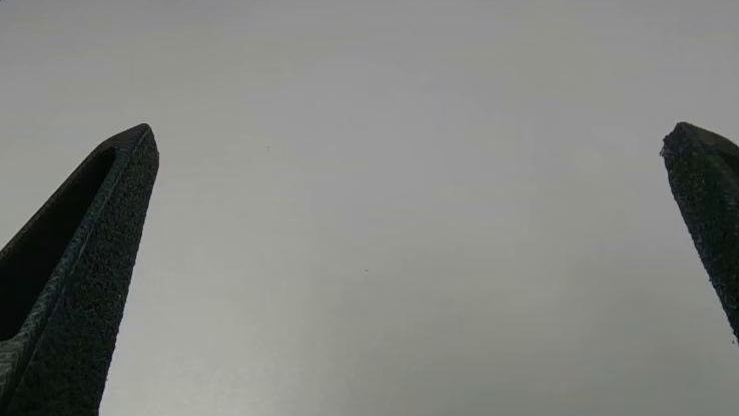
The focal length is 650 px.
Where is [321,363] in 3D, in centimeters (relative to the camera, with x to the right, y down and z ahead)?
(-1.7, 5.6, 23.9)

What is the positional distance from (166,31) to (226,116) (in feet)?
0.364

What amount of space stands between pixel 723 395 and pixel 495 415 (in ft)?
0.249

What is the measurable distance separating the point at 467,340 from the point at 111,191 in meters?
0.167

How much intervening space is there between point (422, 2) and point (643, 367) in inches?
10.57

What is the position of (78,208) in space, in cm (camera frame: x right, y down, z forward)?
(-4.4, 0.0, 9.8)

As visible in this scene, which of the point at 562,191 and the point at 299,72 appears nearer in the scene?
the point at 562,191

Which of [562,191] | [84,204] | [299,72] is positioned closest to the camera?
[84,204]

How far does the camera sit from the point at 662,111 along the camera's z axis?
1.045 ft

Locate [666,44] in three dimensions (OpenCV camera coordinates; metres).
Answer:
(0.167, -0.092, 0.358)

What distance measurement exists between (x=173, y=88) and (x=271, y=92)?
0.194ft

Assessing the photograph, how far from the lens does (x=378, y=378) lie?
0.234m

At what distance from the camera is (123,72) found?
0.382 m

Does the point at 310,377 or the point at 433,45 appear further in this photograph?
the point at 433,45

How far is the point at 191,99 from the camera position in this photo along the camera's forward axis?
358mm

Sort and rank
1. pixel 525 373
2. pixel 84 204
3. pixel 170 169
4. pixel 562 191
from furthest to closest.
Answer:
pixel 170 169
pixel 562 191
pixel 525 373
pixel 84 204

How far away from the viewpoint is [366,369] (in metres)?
0.236

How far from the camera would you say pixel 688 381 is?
223 millimetres

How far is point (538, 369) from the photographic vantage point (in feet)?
0.758

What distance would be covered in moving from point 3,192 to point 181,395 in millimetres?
160

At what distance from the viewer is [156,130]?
33.8 cm

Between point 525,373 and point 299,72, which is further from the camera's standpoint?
point 299,72

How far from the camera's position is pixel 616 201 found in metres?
0.281
